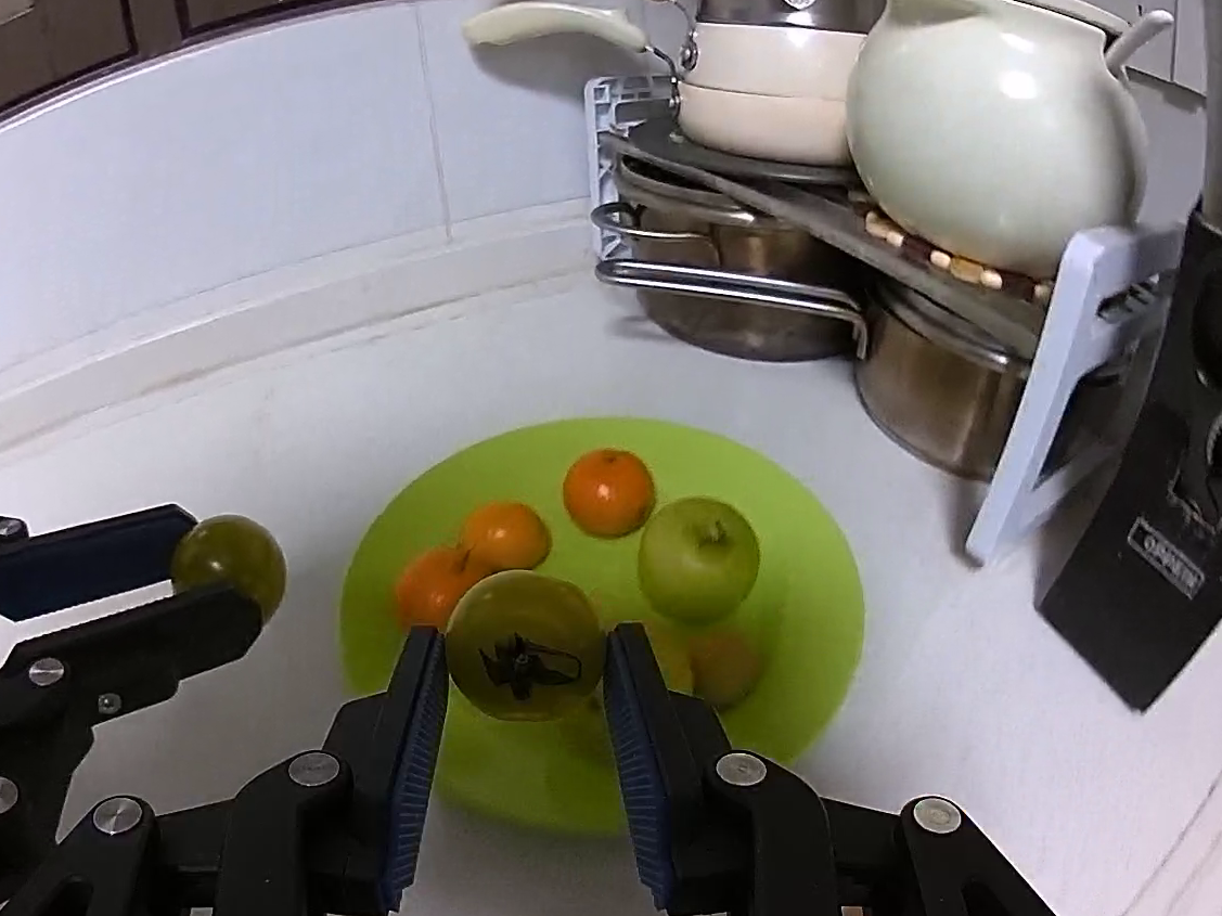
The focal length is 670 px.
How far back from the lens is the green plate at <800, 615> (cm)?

25.1 centimetres.

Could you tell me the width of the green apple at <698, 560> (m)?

0.047 metres.

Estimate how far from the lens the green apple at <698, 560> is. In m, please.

0.243 metres.

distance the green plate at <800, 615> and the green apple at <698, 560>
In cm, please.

5.4 centimetres.

